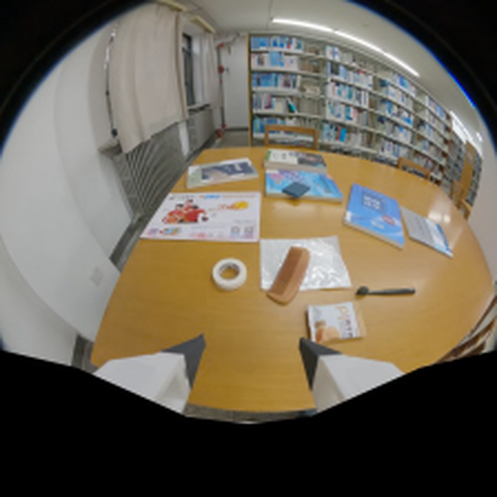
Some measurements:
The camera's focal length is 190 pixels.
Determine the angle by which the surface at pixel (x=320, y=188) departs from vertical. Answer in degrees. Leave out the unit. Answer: 88
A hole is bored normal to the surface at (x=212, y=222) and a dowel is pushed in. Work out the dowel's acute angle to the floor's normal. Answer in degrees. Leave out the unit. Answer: 1
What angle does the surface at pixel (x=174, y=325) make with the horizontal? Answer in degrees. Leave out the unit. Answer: 0
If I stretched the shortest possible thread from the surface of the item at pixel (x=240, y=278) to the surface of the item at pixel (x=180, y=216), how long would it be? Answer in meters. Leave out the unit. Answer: 0.077
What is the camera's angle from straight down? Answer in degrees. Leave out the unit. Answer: 44
